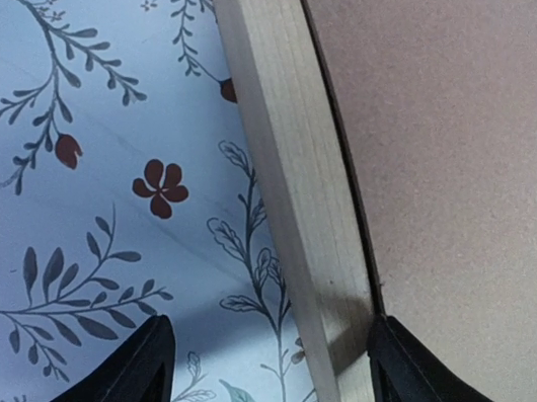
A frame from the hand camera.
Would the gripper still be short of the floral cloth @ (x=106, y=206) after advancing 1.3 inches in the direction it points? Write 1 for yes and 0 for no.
0
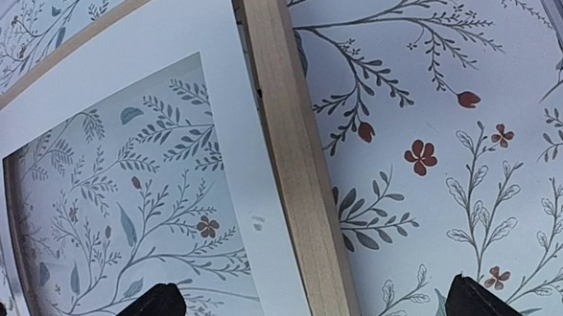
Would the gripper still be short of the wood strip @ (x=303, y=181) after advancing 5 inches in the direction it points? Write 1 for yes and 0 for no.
0
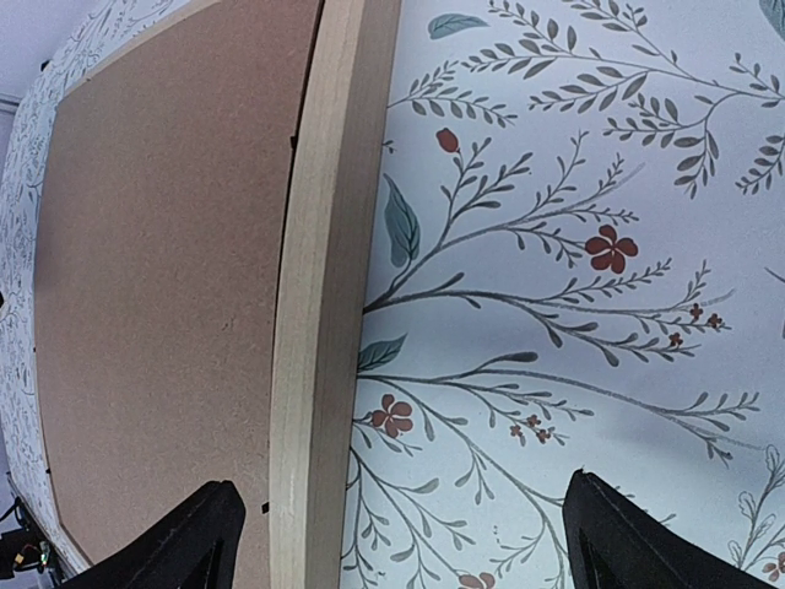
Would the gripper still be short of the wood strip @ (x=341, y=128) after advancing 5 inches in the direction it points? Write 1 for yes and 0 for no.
0
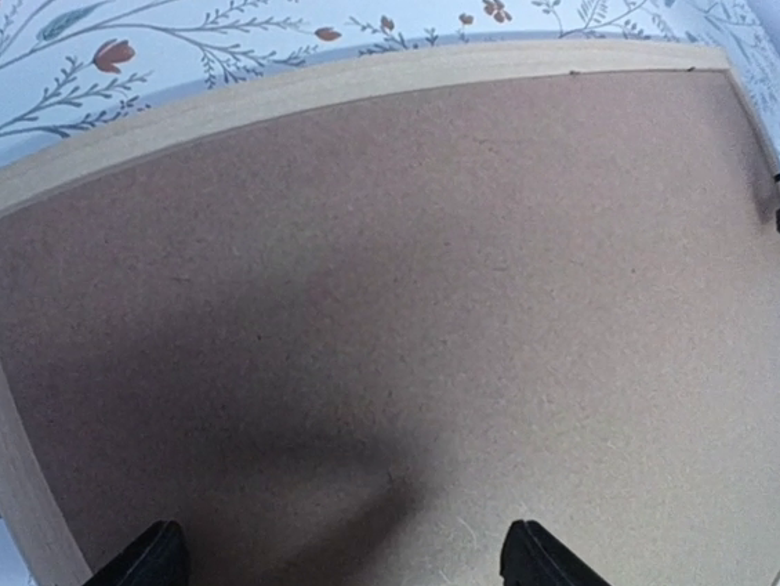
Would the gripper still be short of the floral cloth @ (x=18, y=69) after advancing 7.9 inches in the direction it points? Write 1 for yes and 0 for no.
0
